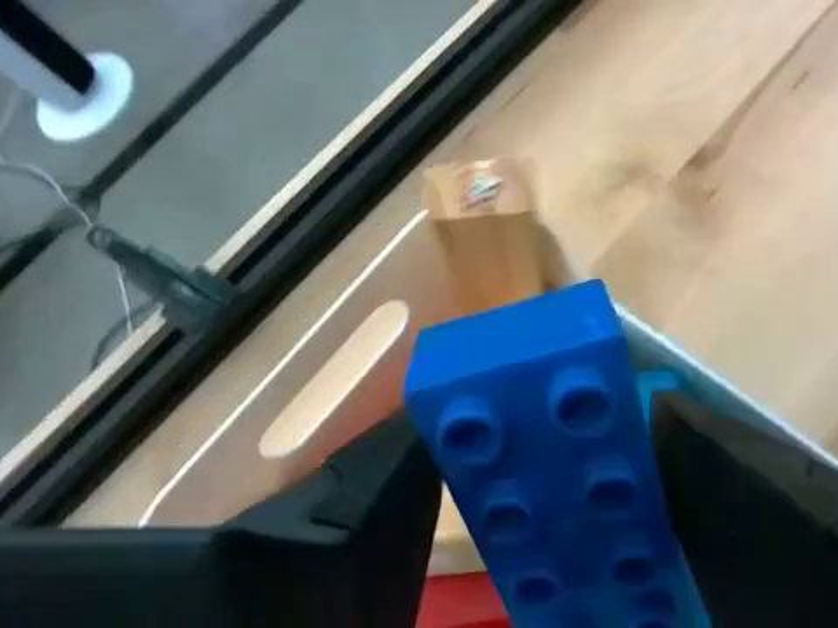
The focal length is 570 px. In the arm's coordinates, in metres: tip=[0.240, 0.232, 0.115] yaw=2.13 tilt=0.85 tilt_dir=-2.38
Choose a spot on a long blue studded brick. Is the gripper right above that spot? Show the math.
Long blue studded brick: at (550, 457)
Where the gripper would land: (546, 417)
Offset right in the picture: about 0.003 m
Offset up in the picture: about -0.012 m
Picture right, in the arm's axes = (cos(yaw), sin(yaw)) = (cos(2.13), sin(2.13)) = (-0.531, 0.848)
Picture up, in the arm's axes = (-sin(yaw), cos(yaw)) = (-0.848, -0.531)
Move = offset right * picture right + offset up * picture up = 0.003 * (-0.531, 0.848) + (-0.012) * (-0.848, -0.531) = (0.009, 0.009) m
Target = tip + move = (0.240, 0.232) + (0.009, 0.009) = (0.249, 0.241) m
Distance to move = sqrt(0.009^2 + 0.009^2) = 0.013 m
Lined up (within 0.02 m)? 0.013 < 0.02, so yes
